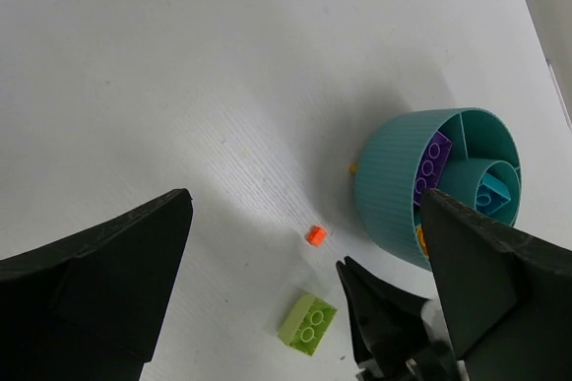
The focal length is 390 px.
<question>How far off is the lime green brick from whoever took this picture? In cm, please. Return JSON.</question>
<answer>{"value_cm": 33.3}</answer>
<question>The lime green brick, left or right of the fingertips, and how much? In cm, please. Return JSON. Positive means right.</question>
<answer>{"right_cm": -0.7}</answer>
